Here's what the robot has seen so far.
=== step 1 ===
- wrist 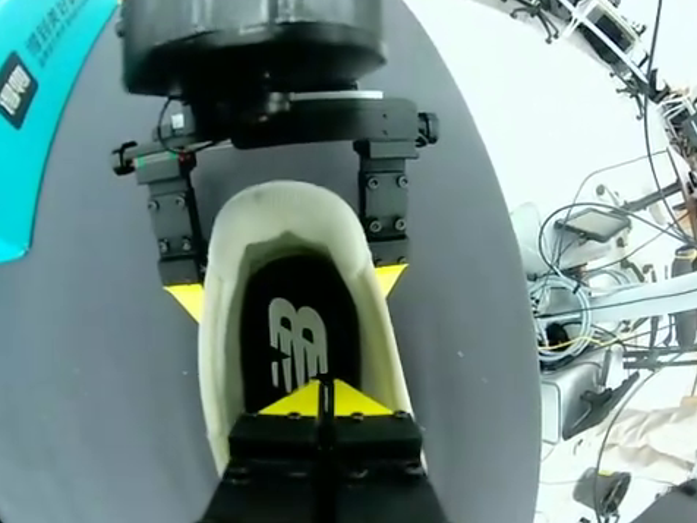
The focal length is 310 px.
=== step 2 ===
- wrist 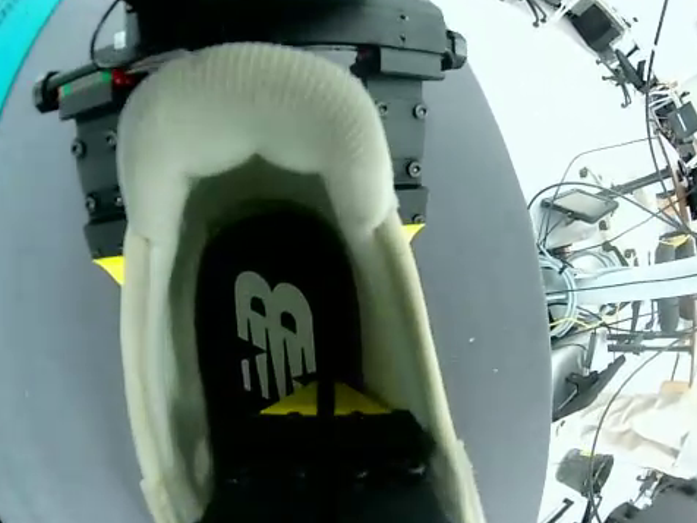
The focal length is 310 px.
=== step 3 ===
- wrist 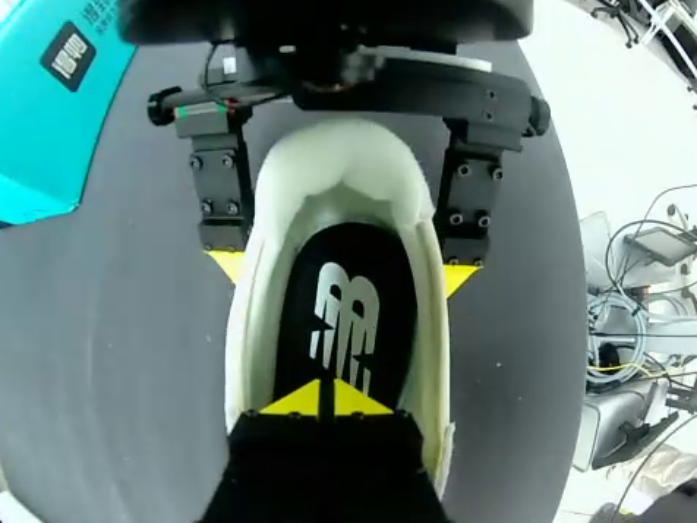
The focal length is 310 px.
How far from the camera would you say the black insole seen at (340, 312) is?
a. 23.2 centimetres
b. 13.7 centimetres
b. 13.7 centimetres
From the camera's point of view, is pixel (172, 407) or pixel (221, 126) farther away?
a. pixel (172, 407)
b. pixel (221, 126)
a. pixel (172, 407)
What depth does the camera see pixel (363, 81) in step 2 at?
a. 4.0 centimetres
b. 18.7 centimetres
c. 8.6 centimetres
c. 8.6 centimetres
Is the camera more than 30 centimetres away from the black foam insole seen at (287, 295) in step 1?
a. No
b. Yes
a. No
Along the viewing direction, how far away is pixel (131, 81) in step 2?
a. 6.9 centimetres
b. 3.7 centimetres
a. 6.9 centimetres
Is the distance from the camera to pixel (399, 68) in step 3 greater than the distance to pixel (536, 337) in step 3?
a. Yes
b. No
b. No
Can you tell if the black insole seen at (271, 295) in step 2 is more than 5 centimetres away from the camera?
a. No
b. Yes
b. Yes
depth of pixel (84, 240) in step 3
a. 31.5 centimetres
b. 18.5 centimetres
b. 18.5 centimetres
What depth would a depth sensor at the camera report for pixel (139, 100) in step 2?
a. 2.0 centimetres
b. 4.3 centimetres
b. 4.3 centimetres
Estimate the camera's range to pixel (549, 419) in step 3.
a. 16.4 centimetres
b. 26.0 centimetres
a. 16.4 centimetres
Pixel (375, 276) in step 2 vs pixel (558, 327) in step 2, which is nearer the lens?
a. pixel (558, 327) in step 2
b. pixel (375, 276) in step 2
b. pixel (375, 276) in step 2
